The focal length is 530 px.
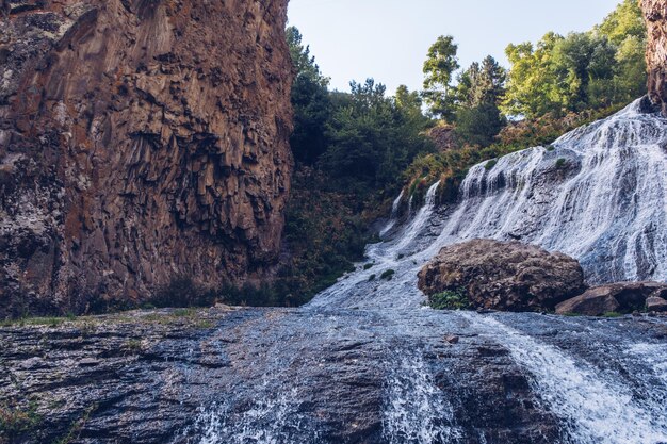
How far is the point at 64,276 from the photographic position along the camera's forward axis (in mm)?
14070

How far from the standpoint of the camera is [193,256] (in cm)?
2062

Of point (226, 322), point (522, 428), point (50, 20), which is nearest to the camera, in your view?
point (522, 428)

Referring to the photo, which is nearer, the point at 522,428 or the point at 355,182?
the point at 522,428

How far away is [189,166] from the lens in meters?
20.1

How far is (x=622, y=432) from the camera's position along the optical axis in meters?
7.95

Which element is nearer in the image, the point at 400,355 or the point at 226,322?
the point at 400,355

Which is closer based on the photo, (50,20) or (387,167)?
(50,20)

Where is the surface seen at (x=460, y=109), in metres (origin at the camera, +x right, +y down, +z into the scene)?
(9.74, -8.64, 40.69)

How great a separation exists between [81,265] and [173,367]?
7.44 meters

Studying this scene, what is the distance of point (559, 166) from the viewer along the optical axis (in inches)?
850

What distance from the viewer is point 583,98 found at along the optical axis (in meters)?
35.2

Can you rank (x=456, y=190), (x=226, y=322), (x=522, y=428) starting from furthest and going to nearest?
(x=456, y=190) > (x=226, y=322) > (x=522, y=428)

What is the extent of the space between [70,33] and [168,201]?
6450mm

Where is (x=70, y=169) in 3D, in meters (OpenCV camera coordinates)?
(-7.41, -1.47, 15.00)

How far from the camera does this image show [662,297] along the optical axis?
1206 cm

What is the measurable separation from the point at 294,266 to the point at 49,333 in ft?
50.3

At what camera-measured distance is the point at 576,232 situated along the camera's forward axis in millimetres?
17953

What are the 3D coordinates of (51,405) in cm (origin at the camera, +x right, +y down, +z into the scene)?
(-418, 272, 789)

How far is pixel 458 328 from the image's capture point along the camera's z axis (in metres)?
10.8

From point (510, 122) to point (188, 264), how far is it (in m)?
29.6

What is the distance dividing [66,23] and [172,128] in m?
4.61

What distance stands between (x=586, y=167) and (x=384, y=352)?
1523cm
